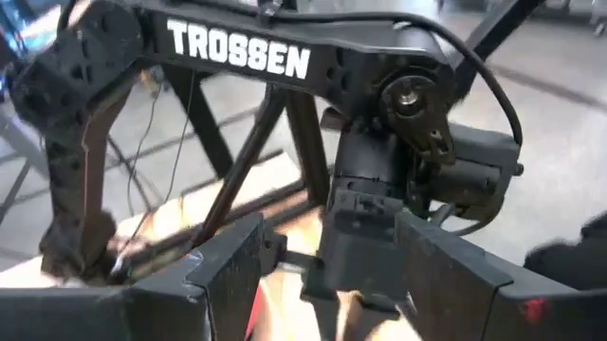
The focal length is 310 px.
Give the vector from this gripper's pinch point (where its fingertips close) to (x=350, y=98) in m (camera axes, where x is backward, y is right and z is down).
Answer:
(-0.090, 0.019, -0.068)

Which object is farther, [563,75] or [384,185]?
[563,75]

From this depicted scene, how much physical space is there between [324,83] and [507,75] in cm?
243.7

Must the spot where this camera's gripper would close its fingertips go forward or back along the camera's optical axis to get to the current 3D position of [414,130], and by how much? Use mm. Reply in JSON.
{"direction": "forward", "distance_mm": 91}

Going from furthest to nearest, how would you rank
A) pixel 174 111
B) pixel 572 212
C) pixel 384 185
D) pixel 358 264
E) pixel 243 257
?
pixel 174 111 → pixel 572 212 → pixel 384 185 → pixel 358 264 → pixel 243 257

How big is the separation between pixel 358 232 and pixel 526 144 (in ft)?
5.868

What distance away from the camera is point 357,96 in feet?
0.646

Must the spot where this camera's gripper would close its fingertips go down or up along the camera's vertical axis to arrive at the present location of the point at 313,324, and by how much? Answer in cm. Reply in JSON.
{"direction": "down", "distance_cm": 17.5}

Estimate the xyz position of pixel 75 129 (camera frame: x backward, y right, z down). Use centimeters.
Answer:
(-25.4, -19.3, -3.7)

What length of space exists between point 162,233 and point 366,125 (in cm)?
48.7

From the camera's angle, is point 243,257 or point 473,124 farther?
point 473,124

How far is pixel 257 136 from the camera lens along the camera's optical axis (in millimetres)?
409

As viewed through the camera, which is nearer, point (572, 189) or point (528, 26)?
point (572, 189)

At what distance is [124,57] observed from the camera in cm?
21.2

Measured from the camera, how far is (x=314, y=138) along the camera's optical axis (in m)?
0.446

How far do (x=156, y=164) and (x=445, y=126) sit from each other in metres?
2.340

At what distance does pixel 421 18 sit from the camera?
20.2cm

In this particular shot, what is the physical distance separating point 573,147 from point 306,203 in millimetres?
1631

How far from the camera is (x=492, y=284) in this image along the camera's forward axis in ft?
0.194

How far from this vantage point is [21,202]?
2188 mm

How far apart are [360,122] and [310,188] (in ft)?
1.005

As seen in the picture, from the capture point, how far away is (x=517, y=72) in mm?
2100

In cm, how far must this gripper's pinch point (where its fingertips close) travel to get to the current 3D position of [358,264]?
7.5

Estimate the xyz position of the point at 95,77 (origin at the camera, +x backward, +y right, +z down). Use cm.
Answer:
(-22.2, -15.4, -7.0)

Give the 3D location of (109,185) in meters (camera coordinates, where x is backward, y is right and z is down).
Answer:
(-2.112, -1.364, 0.080)

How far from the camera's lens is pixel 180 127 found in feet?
8.348

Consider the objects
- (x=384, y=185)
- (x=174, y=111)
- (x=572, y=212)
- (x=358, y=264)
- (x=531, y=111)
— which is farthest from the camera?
(x=174, y=111)
